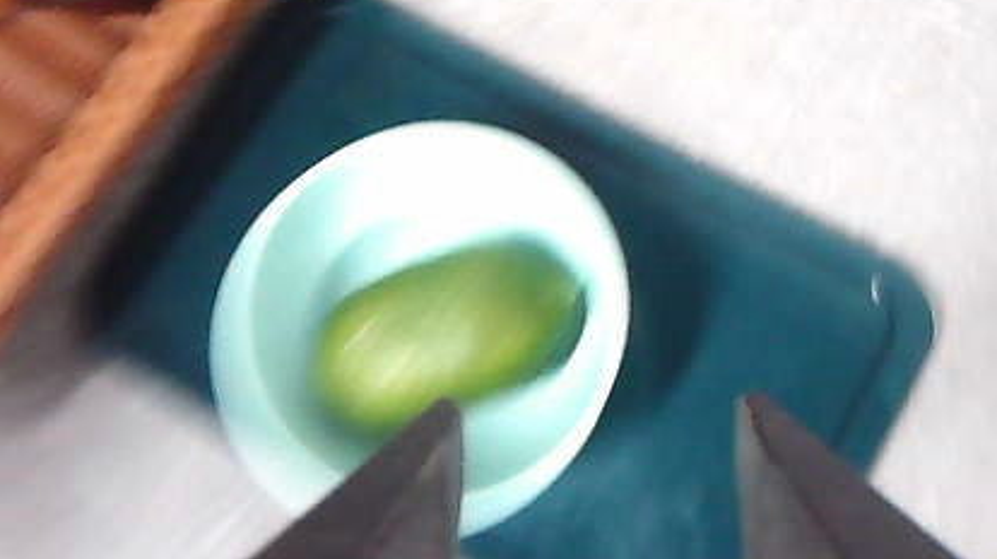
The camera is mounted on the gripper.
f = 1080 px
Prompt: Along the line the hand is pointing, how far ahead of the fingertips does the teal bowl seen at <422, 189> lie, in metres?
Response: 0.220

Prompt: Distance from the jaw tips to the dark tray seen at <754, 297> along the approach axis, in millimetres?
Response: 222

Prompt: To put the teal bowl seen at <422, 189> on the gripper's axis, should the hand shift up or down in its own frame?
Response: down

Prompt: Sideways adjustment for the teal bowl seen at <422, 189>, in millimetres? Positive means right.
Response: -56

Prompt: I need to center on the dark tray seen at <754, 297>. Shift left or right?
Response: right

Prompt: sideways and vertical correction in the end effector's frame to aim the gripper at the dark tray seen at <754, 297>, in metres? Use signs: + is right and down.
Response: (0.054, 0.100)

